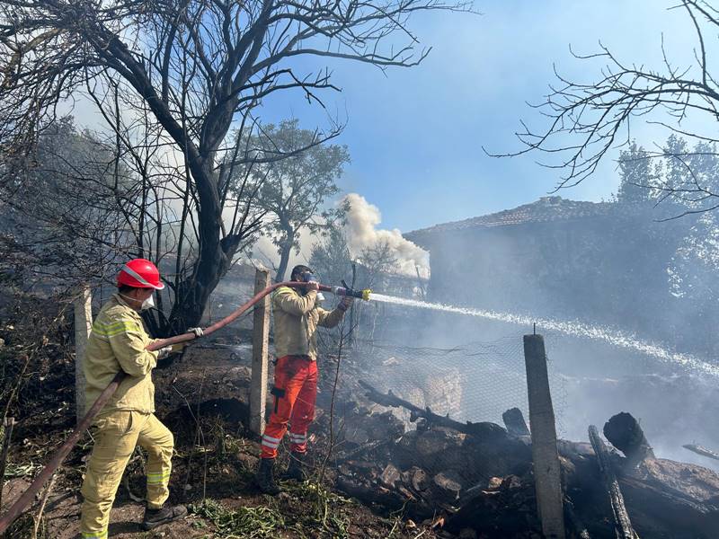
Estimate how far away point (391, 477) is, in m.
4.512
